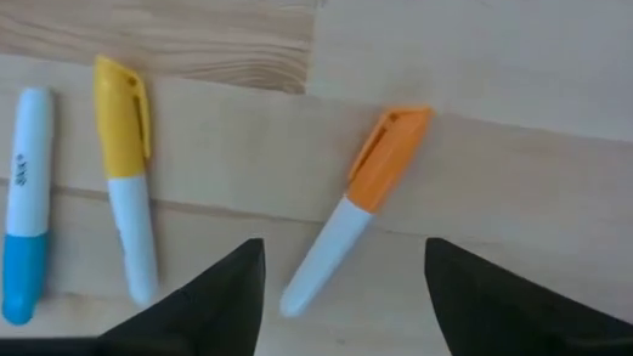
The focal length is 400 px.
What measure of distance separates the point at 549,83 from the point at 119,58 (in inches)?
5.46

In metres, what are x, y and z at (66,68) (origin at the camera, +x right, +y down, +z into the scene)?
(-0.083, -0.036, 0.127)

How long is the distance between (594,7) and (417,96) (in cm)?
5.8

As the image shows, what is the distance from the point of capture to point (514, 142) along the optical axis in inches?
5.20

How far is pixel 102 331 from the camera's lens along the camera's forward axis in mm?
155

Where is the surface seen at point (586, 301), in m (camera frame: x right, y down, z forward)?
(0.101, 0.047, 0.148)

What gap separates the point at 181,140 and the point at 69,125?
1.53 inches

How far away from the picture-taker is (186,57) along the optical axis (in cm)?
12.6

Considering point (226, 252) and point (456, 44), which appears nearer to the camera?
point (456, 44)

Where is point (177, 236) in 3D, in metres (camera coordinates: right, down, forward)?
(-0.051, 0.021, 0.143)

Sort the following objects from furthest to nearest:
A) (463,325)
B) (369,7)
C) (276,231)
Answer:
(276,231), (369,7), (463,325)

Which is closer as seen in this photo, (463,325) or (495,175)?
(463,325)

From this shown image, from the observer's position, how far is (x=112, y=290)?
15.0 cm

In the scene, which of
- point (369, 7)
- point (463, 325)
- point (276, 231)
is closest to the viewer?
point (463, 325)

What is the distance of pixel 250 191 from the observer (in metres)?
0.14

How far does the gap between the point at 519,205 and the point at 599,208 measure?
0.03 meters

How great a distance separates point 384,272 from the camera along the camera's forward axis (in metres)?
0.15

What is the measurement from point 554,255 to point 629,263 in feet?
0.09

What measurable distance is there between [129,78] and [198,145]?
30 mm

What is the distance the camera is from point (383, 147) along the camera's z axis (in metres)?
0.13

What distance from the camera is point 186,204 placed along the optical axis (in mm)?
140

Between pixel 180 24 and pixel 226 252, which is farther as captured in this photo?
pixel 226 252

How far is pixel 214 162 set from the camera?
0.14 m
